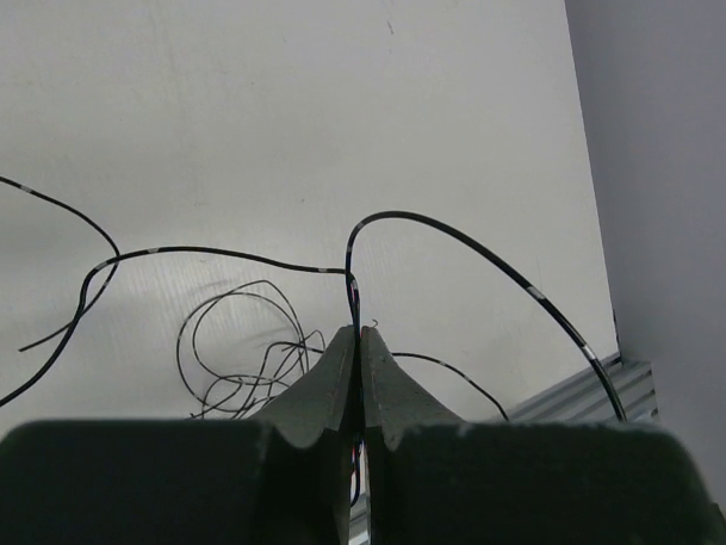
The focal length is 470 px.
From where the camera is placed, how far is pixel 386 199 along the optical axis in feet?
1.477

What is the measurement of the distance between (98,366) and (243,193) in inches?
6.51

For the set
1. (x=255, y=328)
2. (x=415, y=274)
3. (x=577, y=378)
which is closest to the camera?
(x=255, y=328)

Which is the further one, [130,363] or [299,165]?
[299,165]

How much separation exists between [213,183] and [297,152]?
3.11 inches

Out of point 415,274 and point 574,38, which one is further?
point 574,38

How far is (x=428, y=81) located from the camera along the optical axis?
1.601 ft

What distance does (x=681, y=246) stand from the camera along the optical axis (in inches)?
24.17

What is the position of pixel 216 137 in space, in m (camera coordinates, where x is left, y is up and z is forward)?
(0.117, 0.106, 0.367)

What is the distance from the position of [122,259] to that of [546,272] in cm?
46.0

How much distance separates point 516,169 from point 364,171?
0.700 ft

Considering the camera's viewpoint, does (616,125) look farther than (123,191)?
Yes

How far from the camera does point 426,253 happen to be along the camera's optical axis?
47.1cm

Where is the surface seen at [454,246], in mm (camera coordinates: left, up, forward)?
(-93, 27, 492)

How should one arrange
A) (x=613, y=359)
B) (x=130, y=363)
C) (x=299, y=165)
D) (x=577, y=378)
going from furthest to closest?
(x=613, y=359), (x=577, y=378), (x=299, y=165), (x=130, y=363)

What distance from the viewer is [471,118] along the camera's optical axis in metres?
0.518

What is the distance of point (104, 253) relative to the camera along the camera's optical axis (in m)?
0.321

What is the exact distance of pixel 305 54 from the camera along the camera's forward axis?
0.414m

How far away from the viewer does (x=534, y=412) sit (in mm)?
548

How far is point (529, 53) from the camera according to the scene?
57.8cm

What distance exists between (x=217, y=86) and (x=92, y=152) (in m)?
0.108

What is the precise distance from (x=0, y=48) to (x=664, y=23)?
0.688 meters

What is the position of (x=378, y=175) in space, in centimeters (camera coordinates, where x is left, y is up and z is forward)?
(-1.2, 9.1, 44.7)
